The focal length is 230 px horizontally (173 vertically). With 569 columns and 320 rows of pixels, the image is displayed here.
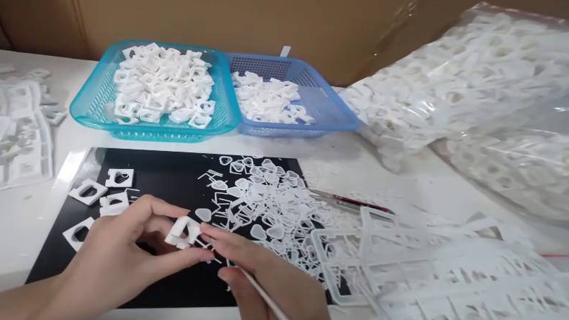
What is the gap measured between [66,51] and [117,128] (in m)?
0.350

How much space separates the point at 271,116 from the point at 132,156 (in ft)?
0.778

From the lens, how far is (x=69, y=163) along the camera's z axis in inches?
8.51

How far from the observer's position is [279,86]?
462mm

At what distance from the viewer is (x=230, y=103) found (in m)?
0.313

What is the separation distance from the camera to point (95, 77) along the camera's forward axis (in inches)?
9.22

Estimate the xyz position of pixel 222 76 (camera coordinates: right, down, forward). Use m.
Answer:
(-0.094, -0.184, 0.350)

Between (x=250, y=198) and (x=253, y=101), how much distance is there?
21.7 centimetres

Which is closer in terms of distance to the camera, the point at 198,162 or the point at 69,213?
the point at 69,213

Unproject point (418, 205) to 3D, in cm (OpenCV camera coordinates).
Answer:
(16.8, 7.8, 40.6)

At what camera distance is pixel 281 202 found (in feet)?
1.010

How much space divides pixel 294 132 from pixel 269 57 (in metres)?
0.237

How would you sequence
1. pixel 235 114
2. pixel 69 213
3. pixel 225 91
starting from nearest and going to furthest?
pixel 69 213, pixel 235 114, pixel 225 91

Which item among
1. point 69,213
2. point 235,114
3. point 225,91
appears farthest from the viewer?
point 225,91

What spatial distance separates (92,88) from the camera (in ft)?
0.732

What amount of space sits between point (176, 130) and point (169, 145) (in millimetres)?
48

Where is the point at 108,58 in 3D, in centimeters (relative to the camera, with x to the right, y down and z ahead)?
(-26.4, -21.2, 26.9)

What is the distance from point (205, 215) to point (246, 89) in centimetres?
29.3

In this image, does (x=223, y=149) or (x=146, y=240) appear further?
(x=223, y=149)

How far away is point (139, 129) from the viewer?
0.234 m

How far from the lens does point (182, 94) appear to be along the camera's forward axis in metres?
0.313

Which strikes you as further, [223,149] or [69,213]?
[223,149]

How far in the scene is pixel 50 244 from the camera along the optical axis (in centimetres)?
17.3
